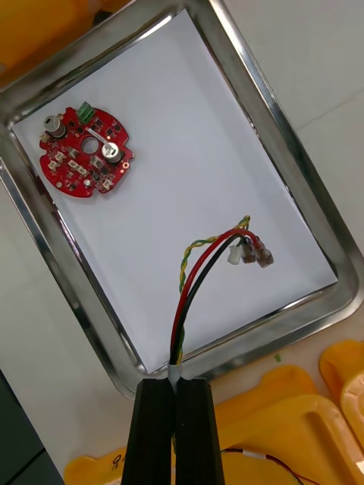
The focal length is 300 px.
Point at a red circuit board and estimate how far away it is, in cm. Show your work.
Location: (64, 164)
Edge pixels: (58, 189), (113, 116)
Apparent size = √((113 − 58)² + (189 − 116)²) = 91 px
Actual size ≈ 9.1 cm
Distance = focal length × actual size / apparent size = 300 × 9.1 / 91 = 30.0 cm
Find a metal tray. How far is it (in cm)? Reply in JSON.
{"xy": [227, 48], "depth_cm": 26.5}
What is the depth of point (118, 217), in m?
0.31
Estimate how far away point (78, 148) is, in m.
0.30
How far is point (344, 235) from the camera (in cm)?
25.5
